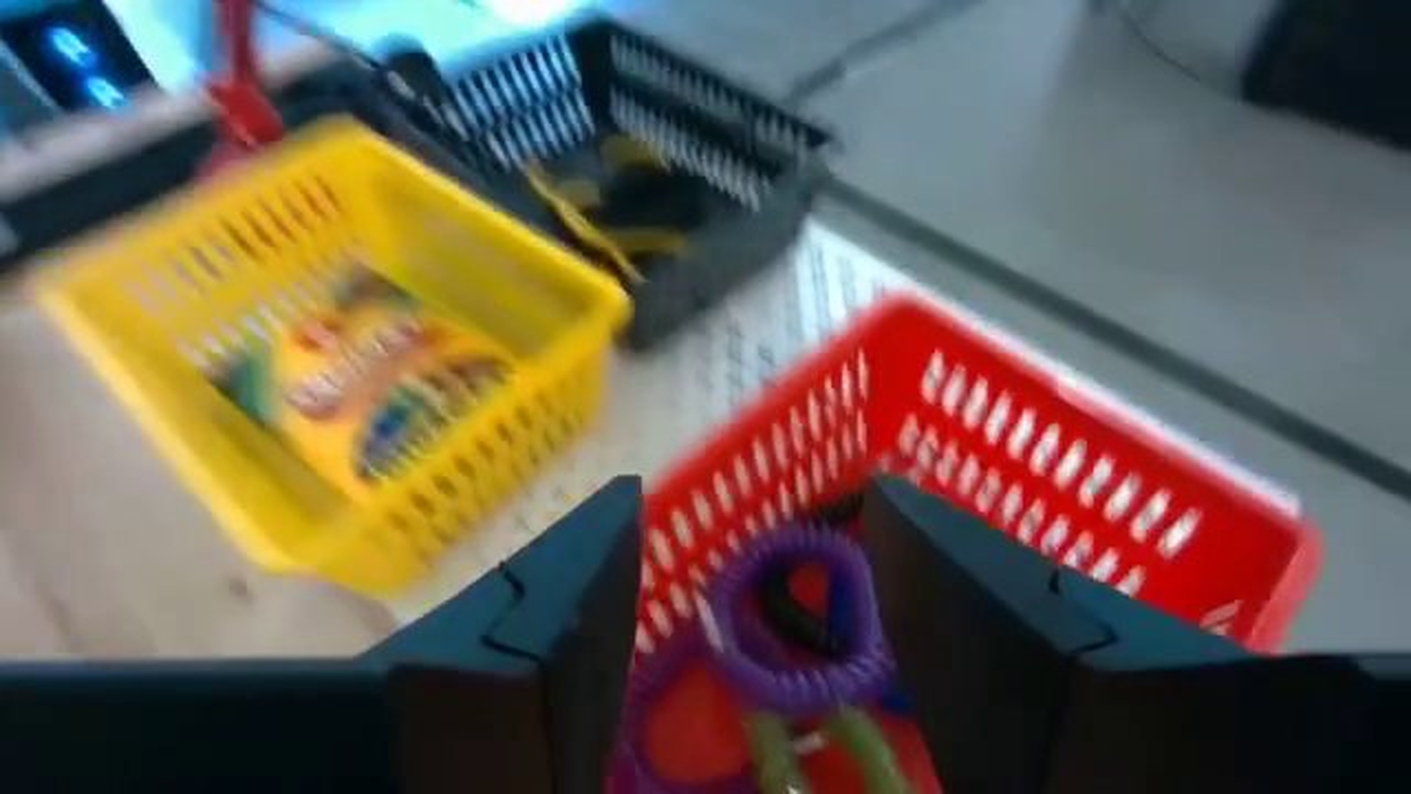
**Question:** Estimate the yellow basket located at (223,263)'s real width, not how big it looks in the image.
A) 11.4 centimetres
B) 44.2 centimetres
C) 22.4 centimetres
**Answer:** A) 11.4 centimetres

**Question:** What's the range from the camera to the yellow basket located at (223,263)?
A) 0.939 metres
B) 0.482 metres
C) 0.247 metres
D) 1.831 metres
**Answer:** C) 0.247 metres

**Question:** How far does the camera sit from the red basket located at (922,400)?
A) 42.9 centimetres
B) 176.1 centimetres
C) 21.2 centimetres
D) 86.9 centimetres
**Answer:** C) 21.2 centimetres

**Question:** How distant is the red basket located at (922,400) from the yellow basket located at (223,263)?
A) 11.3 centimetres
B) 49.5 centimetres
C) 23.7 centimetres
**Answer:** C) 23.7 centimetres

